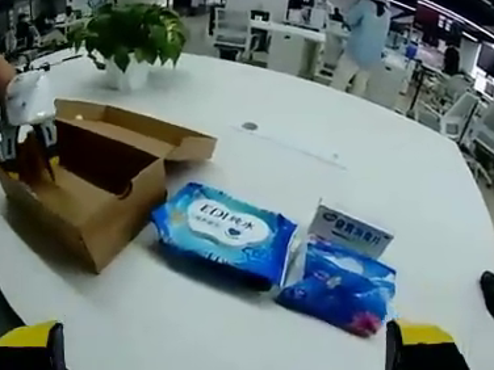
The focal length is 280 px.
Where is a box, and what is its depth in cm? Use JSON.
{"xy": [105, 189], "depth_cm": 43.6}
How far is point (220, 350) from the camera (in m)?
0.268
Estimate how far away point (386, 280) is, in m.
0.275
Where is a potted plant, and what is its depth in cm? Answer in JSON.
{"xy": [134, 36], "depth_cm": 65.5}
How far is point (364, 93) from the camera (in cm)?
250.8
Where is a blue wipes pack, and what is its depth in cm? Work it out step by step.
Position in the image: (242, 236)
Opposite edges: (161, 205), (286, 257)
Apparent size = sqrt((286 - 161)^2 + (257 - 205)^2) = 135 px
Real size ≈ 17.1 cm
Depth = focal length * real size / apparent size = 280 * 17.1 / 135 = 35.5 cm
